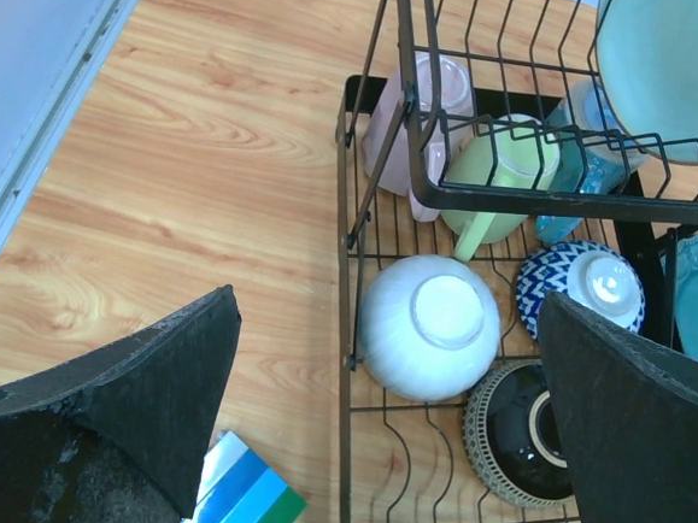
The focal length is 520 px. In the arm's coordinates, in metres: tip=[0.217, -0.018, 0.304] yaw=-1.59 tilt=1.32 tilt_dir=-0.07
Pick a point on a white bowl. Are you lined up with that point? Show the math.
White bowl: at (427, 313)
Spot straight below the gripper: (313, 410)
Error right in the image ≈ 0.070 m
Error up in the image ≈ 0.058 m
Image right, in the arm's axes = (cos(yaw), sin(yaw)) = (cos(-1.59), sin(-1.59)) = (-0.019, -1.000)
Image up, in the arm's axes = (-sin(yaw), cos(yaw)) = (1.000, -0.019)
Move = error right · image right + error up · image up = 0.070 · (-0.019, -1.000) + 0.058 · (1.000, -0.019) = (0.057, -0.071) m
New position = tip + move = (0.217, -0.018) + (0.057, -0.071) = (0.274, -0.089) m
Distance to move = √(0.057² + (-0.071)²) = 0.091 m
Lined up (within 0.02 m)? 0.091 ≥ 0.02, so no
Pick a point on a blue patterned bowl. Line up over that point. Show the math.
Blue patterned bowl: at (576, 268)
Spot straight below the gripper: (313, 410)
Error right in the image ≈ 0.204 m
Error up in the image ≈ 0.112 m
Image right, in the arm's axes = (cos(yaw), sin(yaw)) = (cos(-1.59), sin(-1.59)) = (-0.019, -1.000)
Image up, in the arm's axes = (-sin(yaw), cos(yaw)) = (1.000, -0.019)
Move = error right · image right + error up · image up = 0.204 · (-0.019, -1.000) + 0.112 · (1.000, -0.019) = (0.108, -0.206) m
New position = tip + move = (0.217, -0.018) + (0.108, -0.206) = (0.325, -0.224) m
Distance to move = √(0.108² + (-0.206)²) = 0.233 m
Lined up to begin with (within 0.02 m)? 0.233 ≥ 0.02, so no
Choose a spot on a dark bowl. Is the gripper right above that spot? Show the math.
Dark bowl: at (509, 428)
Spot straight below the gripper: (313, 410)
Error right in the image ≈ 0.135 m
Error up in the image ≈ -0.015 m
Image right, in the arm's axes = (cos(yaw), sin(yaw)) = (cos(-1.59), sin(-1.59)) = (-0.019, -1.000)
Image up, in the arm's axes = (-sin(yaw), cos(yaw)) = (1.000, -0.019)
Move = error right · image right + error up · image up = 0.135 · (-0.019, -1.000) + (-0.015) · (1.000, -0.019) = (-0.018, -0.135) m
New position = tip + move = (0.217, -0.018) + (-0.018, -0.135) = (0.199, -0.153) m
Distance to move = √((-0.018)² + (-0.135)²) = 0.136 m
Lined up (within 0.02 m)? 0.136 ≥ 0.02, so no
